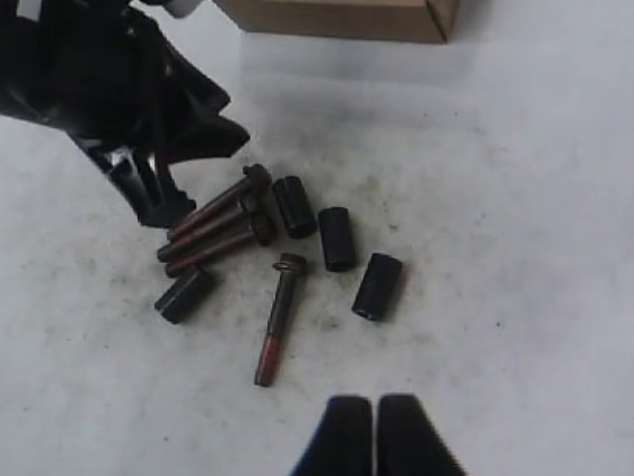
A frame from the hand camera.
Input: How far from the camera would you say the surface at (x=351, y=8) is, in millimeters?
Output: Roughly 448 millimeters.
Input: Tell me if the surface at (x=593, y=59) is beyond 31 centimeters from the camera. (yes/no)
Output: Yes.
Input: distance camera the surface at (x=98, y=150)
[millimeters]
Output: Maybe 371 millimeters.
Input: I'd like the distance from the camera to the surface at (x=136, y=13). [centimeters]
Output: About 35.8 centimeters.
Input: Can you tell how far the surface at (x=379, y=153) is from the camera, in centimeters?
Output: About 44.6 centimeters.
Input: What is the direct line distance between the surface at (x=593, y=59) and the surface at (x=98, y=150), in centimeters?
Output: 26.6 centimeters
